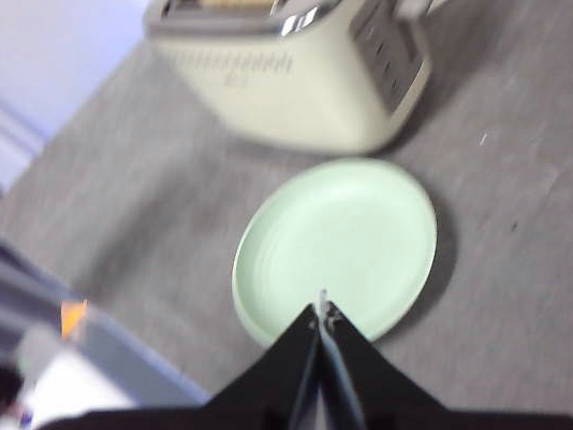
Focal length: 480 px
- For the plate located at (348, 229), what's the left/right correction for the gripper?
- 3cm right.
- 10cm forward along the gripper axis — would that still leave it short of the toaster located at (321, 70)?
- Yes.
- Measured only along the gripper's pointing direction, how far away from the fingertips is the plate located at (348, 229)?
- 32cm.
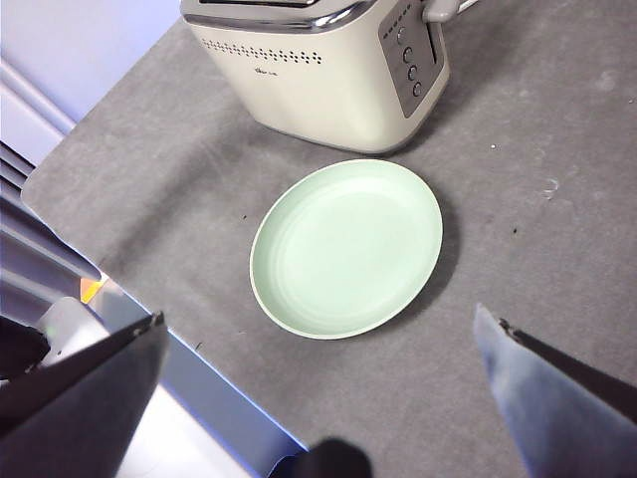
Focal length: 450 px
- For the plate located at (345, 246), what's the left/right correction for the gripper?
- 2cm right.
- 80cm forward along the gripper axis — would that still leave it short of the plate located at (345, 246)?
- No.
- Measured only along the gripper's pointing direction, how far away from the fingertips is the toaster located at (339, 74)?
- 31cm.
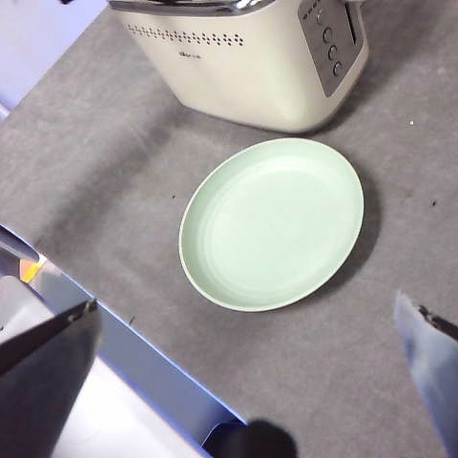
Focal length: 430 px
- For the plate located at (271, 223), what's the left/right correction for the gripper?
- 2cm right.
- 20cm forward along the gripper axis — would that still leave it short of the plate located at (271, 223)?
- Yes.
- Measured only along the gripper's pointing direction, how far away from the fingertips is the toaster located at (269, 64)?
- 32cm.
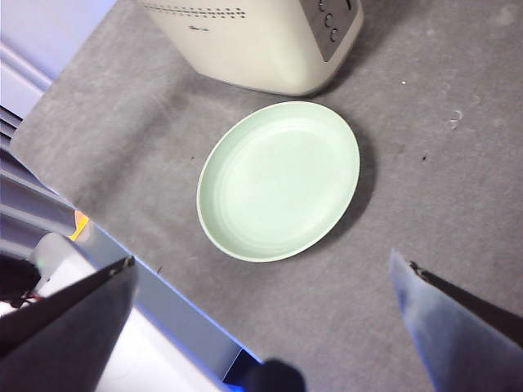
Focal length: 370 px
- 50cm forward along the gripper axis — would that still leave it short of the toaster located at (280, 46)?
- No.
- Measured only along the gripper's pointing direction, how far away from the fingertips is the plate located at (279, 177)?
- 30cm.
